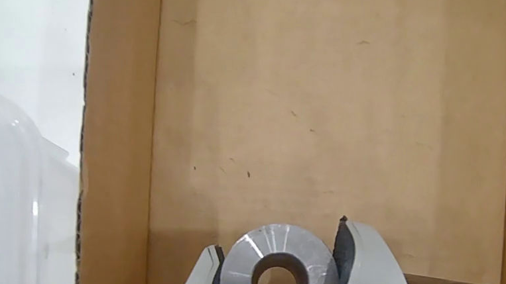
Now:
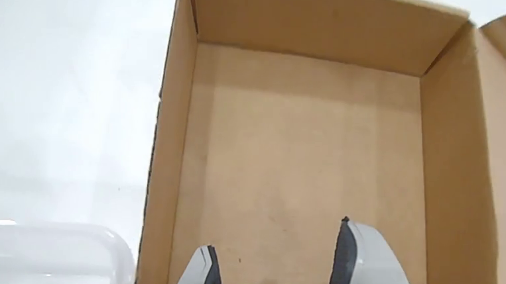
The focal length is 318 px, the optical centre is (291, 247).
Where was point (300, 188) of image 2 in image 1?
[333, 68]
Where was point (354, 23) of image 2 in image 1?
out of view
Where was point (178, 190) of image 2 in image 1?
[156, 72]
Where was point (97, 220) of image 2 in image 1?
[49, 120]
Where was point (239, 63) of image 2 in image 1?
out of view
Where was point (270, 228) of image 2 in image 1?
[290, 127]
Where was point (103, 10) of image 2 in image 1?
out of view
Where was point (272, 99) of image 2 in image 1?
out of view
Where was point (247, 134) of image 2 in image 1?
out of view
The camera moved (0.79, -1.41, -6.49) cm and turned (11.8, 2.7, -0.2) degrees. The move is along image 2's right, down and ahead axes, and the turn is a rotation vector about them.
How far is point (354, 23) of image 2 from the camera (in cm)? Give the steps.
Match in image 1: out of view, so can't triangulate
Depth ≈ 23.8 cm
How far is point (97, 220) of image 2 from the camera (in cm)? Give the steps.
Match in image 1: (49, 120)
Lens distortion: too large to triangulate
Depth ≈ 23.0 cm
